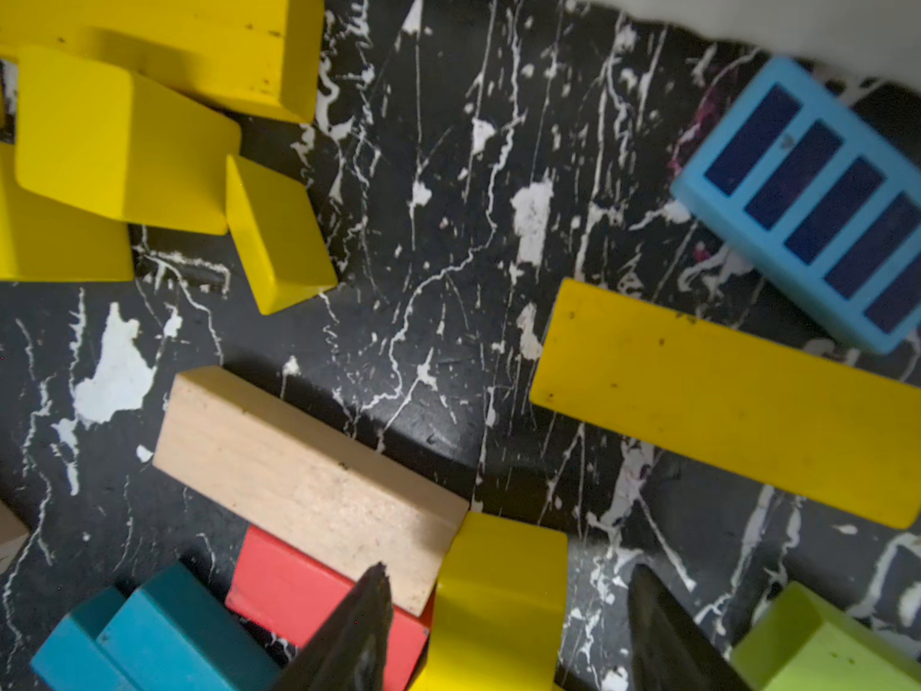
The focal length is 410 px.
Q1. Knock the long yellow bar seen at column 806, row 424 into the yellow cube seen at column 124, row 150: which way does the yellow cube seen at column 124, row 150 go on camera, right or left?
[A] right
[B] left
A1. B

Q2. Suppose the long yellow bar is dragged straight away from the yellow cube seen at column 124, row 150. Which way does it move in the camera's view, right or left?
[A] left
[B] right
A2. B

